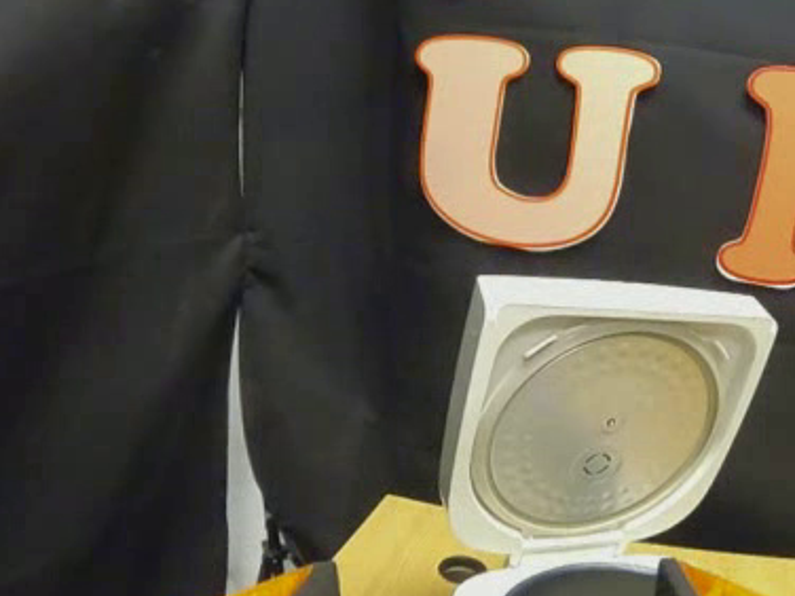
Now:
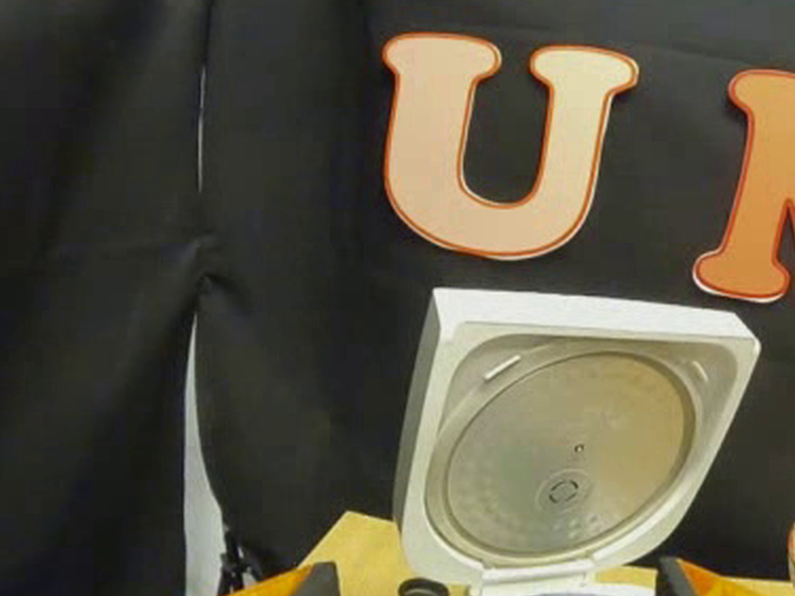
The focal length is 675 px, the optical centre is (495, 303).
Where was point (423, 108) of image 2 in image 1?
[455, 108]
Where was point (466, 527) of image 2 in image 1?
[507, 497]
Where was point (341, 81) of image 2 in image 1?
[374, 82]
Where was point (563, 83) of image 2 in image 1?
[589, 81]
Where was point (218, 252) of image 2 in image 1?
[260, 247]
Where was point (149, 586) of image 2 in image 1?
[184, 576]
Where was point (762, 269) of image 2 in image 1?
[782, 257]
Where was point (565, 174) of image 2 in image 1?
[593, 168]
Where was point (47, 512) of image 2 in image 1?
[97, 499]
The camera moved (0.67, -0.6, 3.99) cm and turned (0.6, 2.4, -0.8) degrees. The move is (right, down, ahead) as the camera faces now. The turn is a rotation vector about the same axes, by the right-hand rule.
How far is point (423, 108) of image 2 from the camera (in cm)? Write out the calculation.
Match in image 1: (455, 108)
Lens distortion: too large to triangulate
Depth ≈ 83.6 cm
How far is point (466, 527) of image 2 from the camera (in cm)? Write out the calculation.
Match in image 1: (507, 497)
Lens distortion: too large to triangulate
Depth ≈ 43.7 cm
